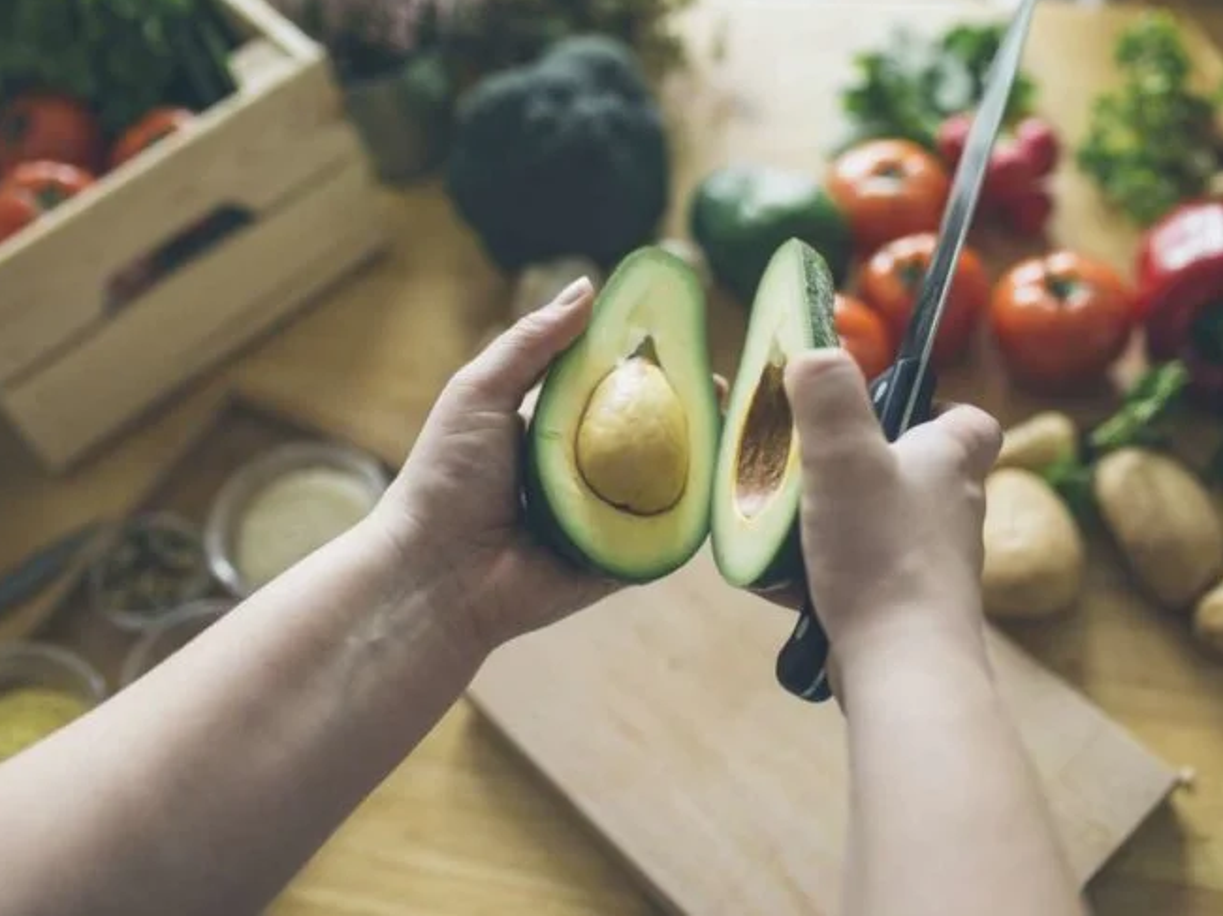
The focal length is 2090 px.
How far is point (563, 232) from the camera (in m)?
0.989
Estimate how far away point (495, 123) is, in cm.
98.7
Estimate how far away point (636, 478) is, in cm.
73.9
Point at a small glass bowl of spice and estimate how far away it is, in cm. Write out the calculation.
Location: (288, 510)
Opposite edges: (209, 561), (371, 458)
Apparent size = sqrt((371 - 209)^2 + (561 - 458)^2) = 192 px
Physical size: about 8.7 cm
Distance = focal length * physical size / apparent size = 2090 * 8.7 / 192 = 94.7 cm
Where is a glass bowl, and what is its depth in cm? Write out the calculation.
Location: (264, 478)
Opposite edges: (206, 548), (352, 448)
Apparent size = sqrt((352 - 206)^2 + (548 - 448)^2) = 177 px
Physical size: about 8.1 cm
Distance = focal length * physical size / apparent size = 2090 * 8.1 / 177 = 95.6 cm
